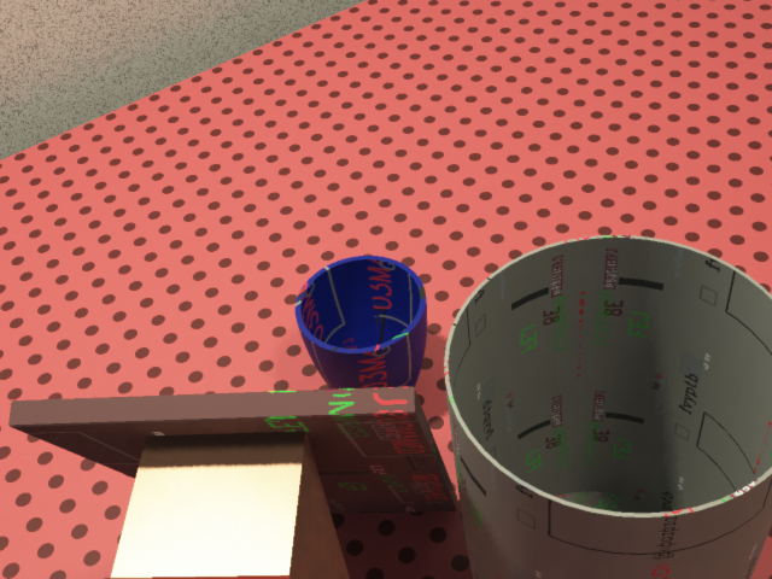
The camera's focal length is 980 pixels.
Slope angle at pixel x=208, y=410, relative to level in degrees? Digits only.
24
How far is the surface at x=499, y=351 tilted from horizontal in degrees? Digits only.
90
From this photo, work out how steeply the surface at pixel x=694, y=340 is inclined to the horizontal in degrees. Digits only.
90
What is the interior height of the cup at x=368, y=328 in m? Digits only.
0.062
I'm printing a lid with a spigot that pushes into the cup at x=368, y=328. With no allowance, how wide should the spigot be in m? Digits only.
0.062
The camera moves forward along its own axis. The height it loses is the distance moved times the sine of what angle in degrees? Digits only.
46
